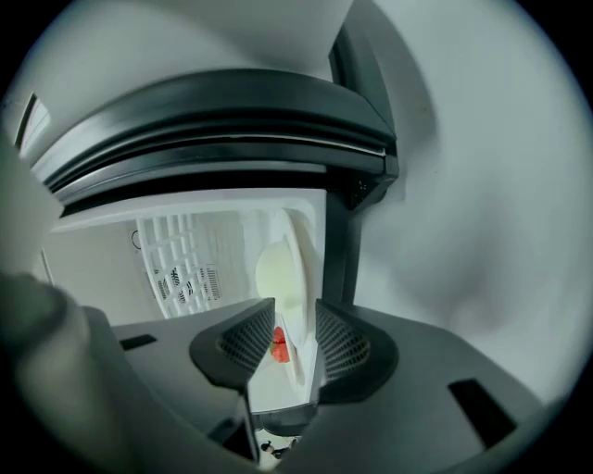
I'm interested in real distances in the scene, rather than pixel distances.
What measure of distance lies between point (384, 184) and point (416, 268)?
63 millimetres

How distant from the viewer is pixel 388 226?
10.3cm

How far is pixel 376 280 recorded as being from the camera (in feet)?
0.393

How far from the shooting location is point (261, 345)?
0.286 feet

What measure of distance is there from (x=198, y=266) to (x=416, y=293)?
14.48 inches

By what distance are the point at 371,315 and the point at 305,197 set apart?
91 millimetres

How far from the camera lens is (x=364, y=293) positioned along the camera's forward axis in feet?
0.447

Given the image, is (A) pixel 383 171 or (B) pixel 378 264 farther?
(B) pixel 378 264

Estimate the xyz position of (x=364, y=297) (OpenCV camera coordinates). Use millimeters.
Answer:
(76, 70, 136)

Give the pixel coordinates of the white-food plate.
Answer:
[277, 269]

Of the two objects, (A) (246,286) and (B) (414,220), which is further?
(A) (246,286)

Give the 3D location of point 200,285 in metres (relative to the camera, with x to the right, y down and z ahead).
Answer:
(-0.225, 0.122, 0.284)

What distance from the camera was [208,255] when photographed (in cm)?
28.1

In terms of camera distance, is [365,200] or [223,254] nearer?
[365,200]

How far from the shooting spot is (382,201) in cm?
10.6

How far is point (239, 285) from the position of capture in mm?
314

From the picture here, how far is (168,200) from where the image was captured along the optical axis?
7.6 centimetres

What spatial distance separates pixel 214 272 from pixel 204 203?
26.7cm
